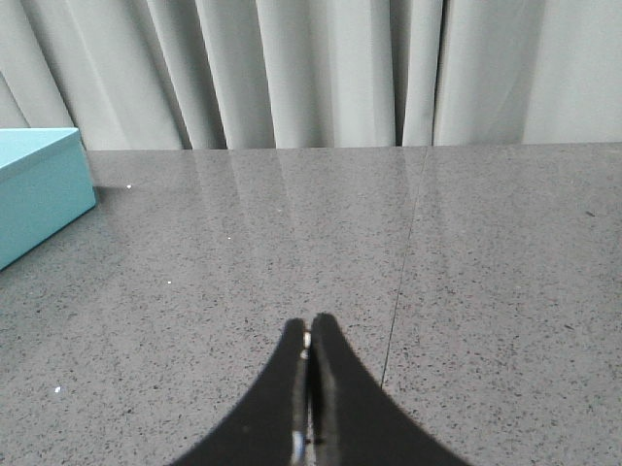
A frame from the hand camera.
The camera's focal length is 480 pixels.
From this vantage point, how far off is pixel (69, 220)? Use a full sentence.
Answer:
Pixel (69, 220) appears at a camera distance of 59.6 centimetres.
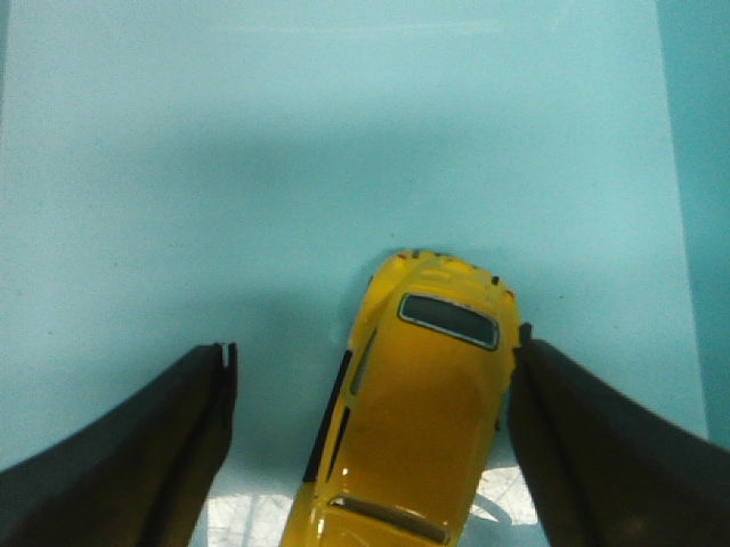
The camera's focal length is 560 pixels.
From this vantage point, how far off is pixel (540, 438)? Use a full sentence.
Answer:
Pixel (540, 438) appears at a camera distance of 10.0 centimetres.
